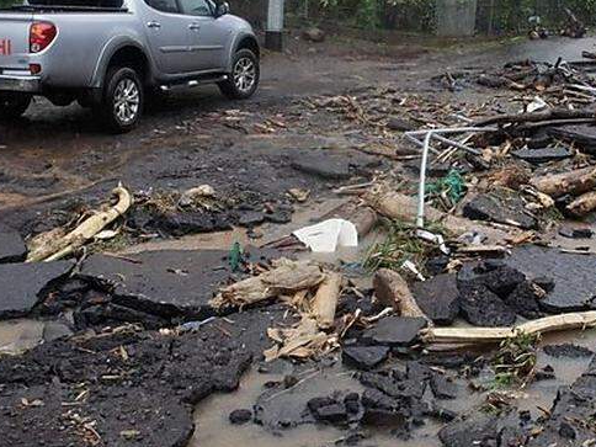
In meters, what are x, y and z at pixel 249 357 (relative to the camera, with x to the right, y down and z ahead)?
(-0.26, 0.77, 4.98)

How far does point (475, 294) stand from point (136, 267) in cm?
238

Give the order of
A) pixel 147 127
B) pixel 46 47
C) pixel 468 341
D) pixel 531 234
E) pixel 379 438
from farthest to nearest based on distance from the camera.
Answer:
1. pixel 147 127
2. pixel 46 47
3. pixel 531 234
4. pixel 468 341
5. pixel 379 438

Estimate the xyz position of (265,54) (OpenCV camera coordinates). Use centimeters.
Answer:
(-72, -392, 1991)

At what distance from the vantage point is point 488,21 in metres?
26.7

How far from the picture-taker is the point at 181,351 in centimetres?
496

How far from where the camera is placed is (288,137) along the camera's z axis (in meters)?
11.0

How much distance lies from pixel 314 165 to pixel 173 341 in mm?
4489

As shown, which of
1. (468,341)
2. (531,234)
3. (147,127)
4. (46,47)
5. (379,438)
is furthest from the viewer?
(147,127)

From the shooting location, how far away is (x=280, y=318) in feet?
18.1

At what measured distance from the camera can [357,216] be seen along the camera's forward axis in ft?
24.6

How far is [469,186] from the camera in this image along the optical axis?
8348mm

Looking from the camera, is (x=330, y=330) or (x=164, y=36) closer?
(x=330, y=330)

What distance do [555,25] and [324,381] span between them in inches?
1097

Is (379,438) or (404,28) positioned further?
(404,28)

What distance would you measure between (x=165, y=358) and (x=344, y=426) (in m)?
1.16

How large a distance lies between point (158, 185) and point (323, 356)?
3.93m

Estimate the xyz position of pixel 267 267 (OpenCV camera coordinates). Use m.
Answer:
(-0.20, 0.32, 6.32)

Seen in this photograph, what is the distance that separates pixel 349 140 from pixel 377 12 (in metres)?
13.7

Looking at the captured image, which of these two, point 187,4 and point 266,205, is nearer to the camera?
point 266,205

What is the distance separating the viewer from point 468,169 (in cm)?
920

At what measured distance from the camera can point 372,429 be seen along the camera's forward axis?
14.0 ft
